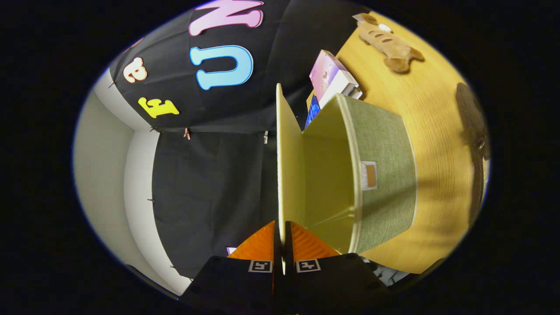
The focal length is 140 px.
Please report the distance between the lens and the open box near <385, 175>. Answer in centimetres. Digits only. 16.4
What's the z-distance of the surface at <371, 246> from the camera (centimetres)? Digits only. 14.6
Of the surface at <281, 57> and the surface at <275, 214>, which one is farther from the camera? surface at <275, 214>
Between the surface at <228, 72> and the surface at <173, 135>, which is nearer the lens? surface at <228, 72>
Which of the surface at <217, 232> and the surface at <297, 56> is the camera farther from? surface at <217, 232>
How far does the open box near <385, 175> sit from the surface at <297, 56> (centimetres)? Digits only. 63.3
